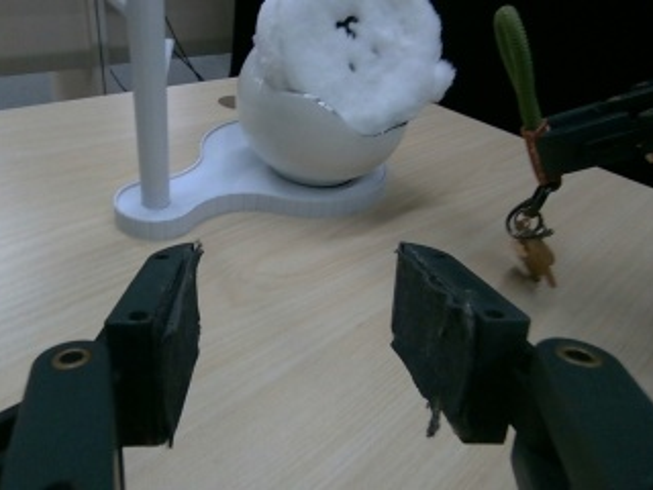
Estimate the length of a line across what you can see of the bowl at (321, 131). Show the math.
Real size ≈ 11.3 cm
Edges: (237, 99), (376, 164)
Apparent size = √((376 − 237)² + (164 − 99)²) = 153 px
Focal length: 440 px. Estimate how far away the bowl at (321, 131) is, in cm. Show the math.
Depth = focal length × real size ÷ apparent size = 440 × 11.3 ÷ 153 = 32.5 cm
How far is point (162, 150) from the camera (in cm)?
28.3
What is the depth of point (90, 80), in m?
1.659
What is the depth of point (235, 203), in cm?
33.1
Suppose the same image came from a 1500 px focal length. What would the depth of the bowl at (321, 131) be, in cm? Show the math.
Depth = focal length × real size ÷ apparent size = 1500 × 11.3 ÷ 153 = 110.8 cm
